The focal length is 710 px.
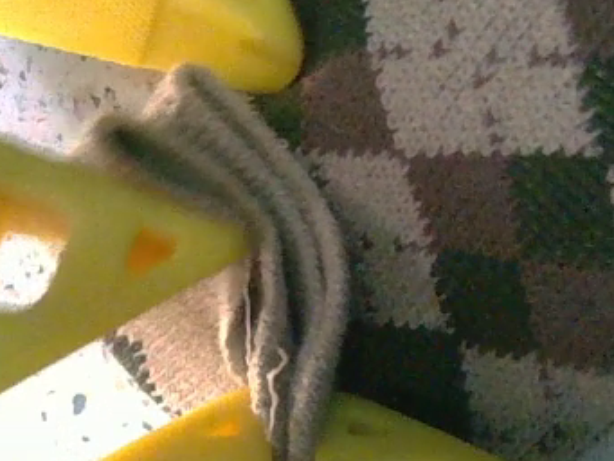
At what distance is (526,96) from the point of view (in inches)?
3.21

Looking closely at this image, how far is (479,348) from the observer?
3.49 inches

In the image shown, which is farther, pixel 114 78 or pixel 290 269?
pixel 114 78

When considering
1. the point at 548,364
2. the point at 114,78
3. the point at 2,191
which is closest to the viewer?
the point at 2,191

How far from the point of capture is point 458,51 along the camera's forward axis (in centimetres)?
8.4

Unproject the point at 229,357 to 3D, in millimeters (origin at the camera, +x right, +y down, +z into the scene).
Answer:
(-10, 17, 96)

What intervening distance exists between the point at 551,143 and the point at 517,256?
0.014 metres

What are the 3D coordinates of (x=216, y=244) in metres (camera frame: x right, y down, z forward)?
(-0.010, 0.001, 0.082)

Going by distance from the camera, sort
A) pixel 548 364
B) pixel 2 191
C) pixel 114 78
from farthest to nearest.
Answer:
1. pixel 114 78
2. pixel 548 364
3. pixel 2 191

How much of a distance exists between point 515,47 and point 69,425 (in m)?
0.110

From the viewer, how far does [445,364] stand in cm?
9.1

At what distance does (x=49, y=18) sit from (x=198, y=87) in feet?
0.081

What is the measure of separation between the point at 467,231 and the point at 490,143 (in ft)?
0.037

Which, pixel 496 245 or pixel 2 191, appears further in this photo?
pixel 496 245

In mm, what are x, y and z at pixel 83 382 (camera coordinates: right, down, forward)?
(-43, 29, 137)

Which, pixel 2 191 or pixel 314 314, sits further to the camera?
pixel 314 314

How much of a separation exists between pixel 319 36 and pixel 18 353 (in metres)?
0.054

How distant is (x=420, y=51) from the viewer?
3.42 inches

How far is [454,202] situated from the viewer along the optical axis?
87 mm

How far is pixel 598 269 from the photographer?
8.1cm

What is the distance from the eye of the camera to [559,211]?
0.268 ft

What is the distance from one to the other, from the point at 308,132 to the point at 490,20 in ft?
0.092

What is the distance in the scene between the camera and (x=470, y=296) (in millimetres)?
88
